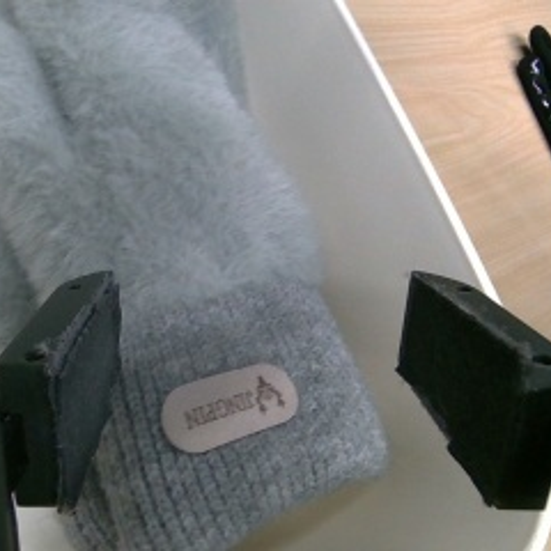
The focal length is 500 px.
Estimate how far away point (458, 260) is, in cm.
13.8
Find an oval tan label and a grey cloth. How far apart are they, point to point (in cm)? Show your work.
Oval tan label: pixel (233, 405), depth ≈ 12.3 cm
Grey cloth: pixel (132, 182), depth ≈ 14.0 cm
Difference across the image ≈ 6.4 cm
Depth difference = 14.0 - 12.3 = 1.7 cm
Straight-line distance = √(difference across the image² + depth difference²) = √(6.4² + 1.7²) = 6.6 cm
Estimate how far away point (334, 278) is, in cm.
17.0
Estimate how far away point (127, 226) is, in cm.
13.6
